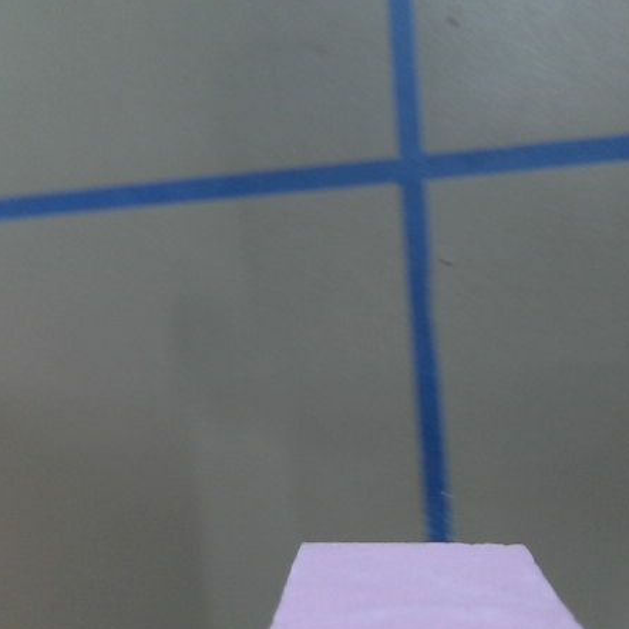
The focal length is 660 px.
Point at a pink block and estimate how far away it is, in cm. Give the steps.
Pixel: (363, 605)
Edge pixels: (279, 606), (564, 606)
Size in pixels = 564 - 279 = 285 px
True size ≈ 5.0 cm
Distance = focal length × true size / size in pixels = 660 × 5.0 / 285 = 11.6 cm
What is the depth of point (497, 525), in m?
0.286
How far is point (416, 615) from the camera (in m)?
0.108
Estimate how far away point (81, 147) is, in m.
0.338
